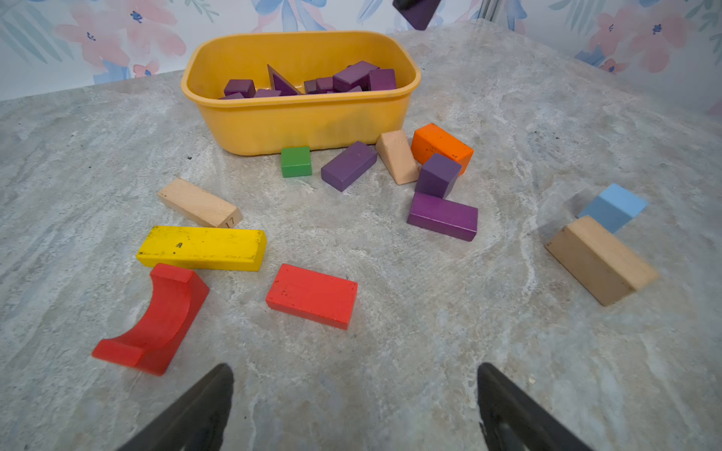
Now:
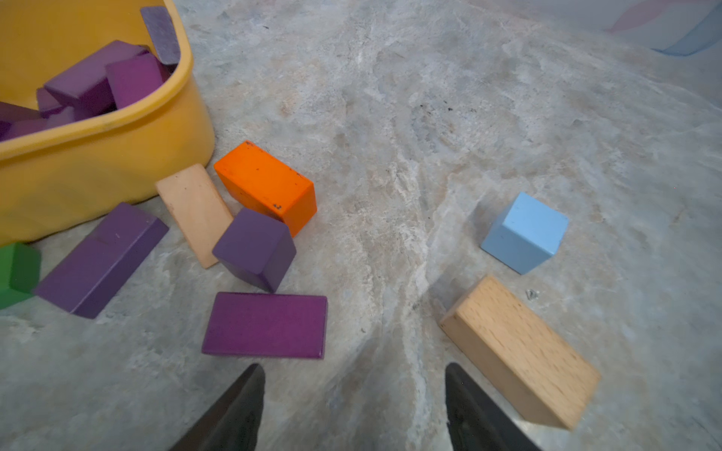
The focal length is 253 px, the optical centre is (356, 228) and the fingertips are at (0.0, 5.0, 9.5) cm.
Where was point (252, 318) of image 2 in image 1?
[436, 206]
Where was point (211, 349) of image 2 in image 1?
[415, 213]
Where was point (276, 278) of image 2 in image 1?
[445, 195]
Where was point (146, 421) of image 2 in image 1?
[374, 240]
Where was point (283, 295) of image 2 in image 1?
[451, 202]
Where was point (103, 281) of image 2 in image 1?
[354, 173]
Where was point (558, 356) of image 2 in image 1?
[632, 259]
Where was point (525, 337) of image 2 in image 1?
[610, 247]
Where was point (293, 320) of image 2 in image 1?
[460, 213]
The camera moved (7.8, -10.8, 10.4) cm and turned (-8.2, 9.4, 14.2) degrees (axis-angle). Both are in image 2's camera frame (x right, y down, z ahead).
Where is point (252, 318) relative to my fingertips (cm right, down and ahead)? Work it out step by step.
In image 1: (436, 206)
Lens distortion: small
Without the rotation = (436, 206) rotated by (8.2, -9.4, -14.2) degrees = (382, 157)
Parallax in y = 157 − 318 = -161 px
Pixels from centre = 157 − 228 = -71 px
Depth = (focal length × move down − pixels from centre × move ahead) ÷ parallax = (253 × (-10.8) − (-71) × 10.4) ÷ (-161) = (-2732.4 − (-738.4)) ÷ (-161) = -1994 ÷ (-161) = 12.4 cm
Right of the camera ≈ -5.1 cm
Down from the camera ≈ 4.1 cm
From the fingertips = (right, down, depth) − fingertips = (-5.1, 4.1, 12.4) − (0.0, 5.0, 9.5) = (-5.1, -0.9, 2.9) cm
Between the fingers? no
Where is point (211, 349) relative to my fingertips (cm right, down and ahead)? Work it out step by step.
In image 1: (415, 213)
Lens distortion: small
Without the rotation = (415, 213) rotated by (8.2, -9.4, -14.2) degrees = (364, 168)
Parallax in y = 168 − 349 = -181 px
Pixels from centre = 168 − 228 = -60 px
Depth = (focal length × move down − pixels from centre × move ahead) ÷ parallax = (253 × (-10.8) − (-60) × 10.4) ÷ (-181) = (-2732.4 − (-624)) ÷ (-181) = -2108.4 ÷ (-181) = 11.6 cm
Right of the camera ≈ -6.6 cm
Down from the camera ≈ 5.2 cm
From the fingertips = (right, down, depth) − fingertips = (-6.6, 5.2, 11.6) − (0.0, 5.0, 9.5) = (-6.6, 0.2, 2.1) cm
Between the fingers? no
